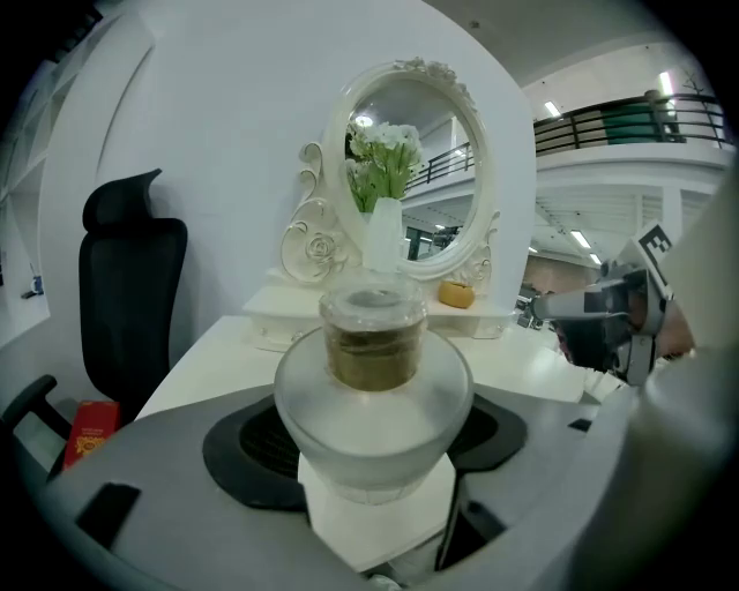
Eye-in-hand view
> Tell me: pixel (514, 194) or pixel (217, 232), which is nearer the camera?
pixel (217, 232)
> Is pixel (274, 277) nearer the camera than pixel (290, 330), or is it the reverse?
pixel (290, 330)
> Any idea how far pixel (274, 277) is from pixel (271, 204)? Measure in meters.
0.196 m
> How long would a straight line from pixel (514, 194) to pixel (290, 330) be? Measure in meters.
0.877 m
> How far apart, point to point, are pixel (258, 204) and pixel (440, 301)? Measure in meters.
0.542 m
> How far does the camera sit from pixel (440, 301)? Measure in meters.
0.451 m
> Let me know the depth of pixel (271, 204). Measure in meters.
0.379 m
